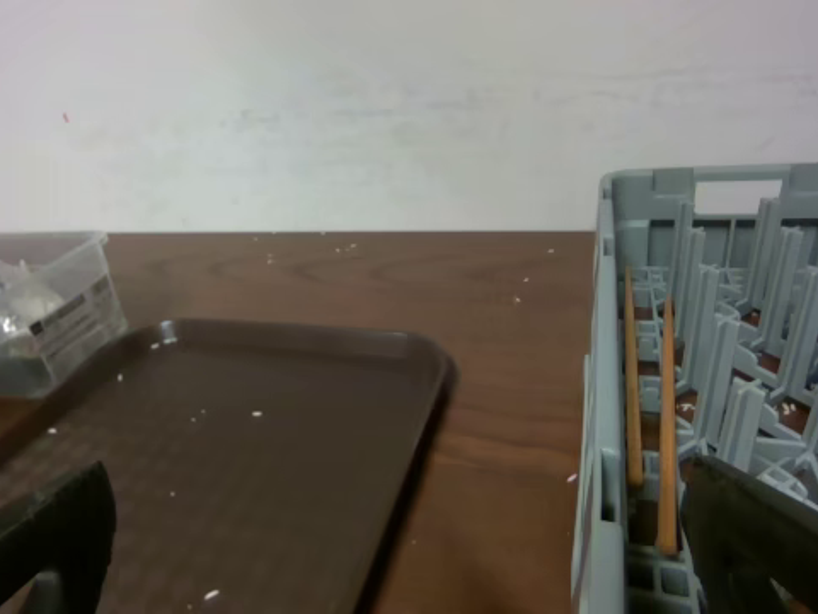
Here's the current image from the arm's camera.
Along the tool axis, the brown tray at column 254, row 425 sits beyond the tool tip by 9.5 inches.
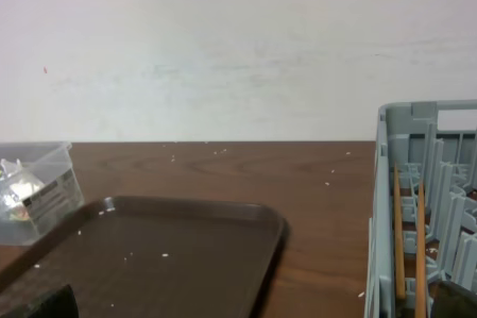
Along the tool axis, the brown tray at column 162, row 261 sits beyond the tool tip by 9.6 inches.
